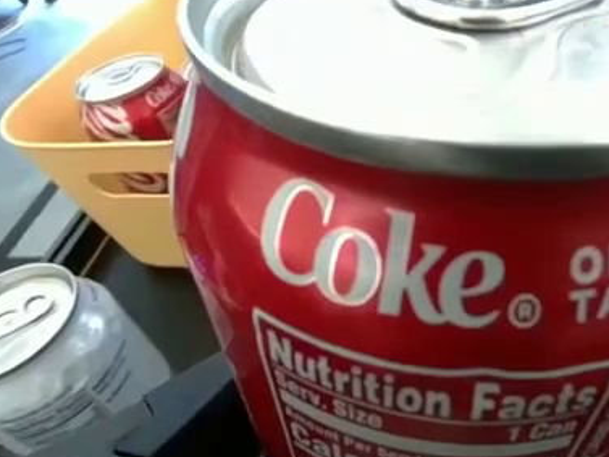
If you ran np.flipud on the photo, which side would the orange bin located at <41, 128> appear on, left or right?
[A] left [B] right
Answer: A
I want a half-size crop that includes the part of the orange bin located at <41, 128>. Which half do I discard, left or right?
[A] left [B] right
Answer: B
